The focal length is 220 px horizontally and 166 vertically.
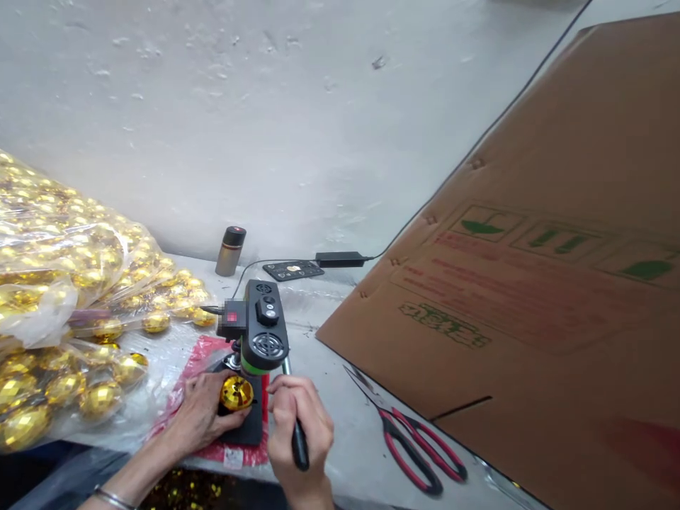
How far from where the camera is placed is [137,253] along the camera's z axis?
37.1 centimetres

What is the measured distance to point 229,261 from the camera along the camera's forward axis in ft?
1.998

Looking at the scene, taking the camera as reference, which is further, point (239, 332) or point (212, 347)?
point (212, 347)

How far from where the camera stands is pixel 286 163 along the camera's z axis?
60.7 cm

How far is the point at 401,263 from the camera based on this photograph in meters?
0.447

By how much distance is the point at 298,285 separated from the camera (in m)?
0.536

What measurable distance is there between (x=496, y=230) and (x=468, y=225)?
0.027 meters

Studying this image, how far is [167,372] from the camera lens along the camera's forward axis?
1.000ft

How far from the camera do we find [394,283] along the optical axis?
460mm

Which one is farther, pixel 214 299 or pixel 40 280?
pixel 214 299

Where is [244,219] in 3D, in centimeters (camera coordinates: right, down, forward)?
(-29.0, -15.5, 68.1)

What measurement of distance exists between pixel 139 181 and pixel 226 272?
467 mm

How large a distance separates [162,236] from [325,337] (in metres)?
0.684

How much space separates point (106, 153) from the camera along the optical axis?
42.1 centimetres

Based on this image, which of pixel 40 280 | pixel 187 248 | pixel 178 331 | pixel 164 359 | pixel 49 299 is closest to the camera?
pixel 49 299

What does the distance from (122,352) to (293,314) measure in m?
0.414

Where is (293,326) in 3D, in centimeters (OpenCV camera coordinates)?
(-10.5, 23.6, 56.7)

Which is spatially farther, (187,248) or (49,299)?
(187,248)

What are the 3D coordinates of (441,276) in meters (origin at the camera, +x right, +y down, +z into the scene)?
(0.136, 0.042, 0.432)

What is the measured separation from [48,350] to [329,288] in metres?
0.574

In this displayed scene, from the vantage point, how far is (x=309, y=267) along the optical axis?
620mm

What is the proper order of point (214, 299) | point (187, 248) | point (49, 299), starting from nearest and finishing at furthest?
point (49, 299), point (214, 299), point (187, 248)

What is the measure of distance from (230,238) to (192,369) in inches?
16.19
